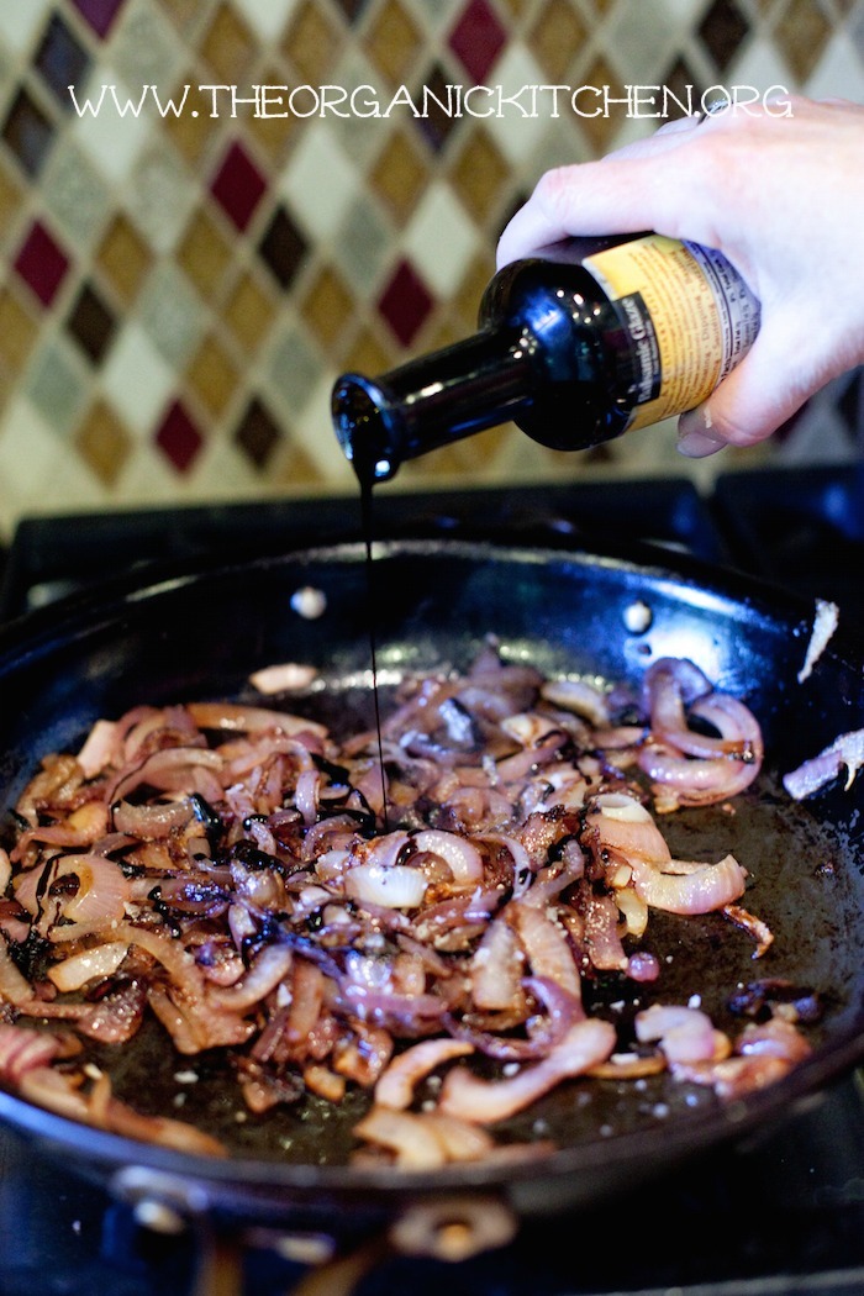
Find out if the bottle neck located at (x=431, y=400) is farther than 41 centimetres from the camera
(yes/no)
Yes

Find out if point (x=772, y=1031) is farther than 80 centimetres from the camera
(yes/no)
No

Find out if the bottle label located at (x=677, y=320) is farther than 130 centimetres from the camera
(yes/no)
No

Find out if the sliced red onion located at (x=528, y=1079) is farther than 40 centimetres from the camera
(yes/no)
Yes

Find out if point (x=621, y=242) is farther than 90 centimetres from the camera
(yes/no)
No

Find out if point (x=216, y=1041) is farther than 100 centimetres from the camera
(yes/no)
No

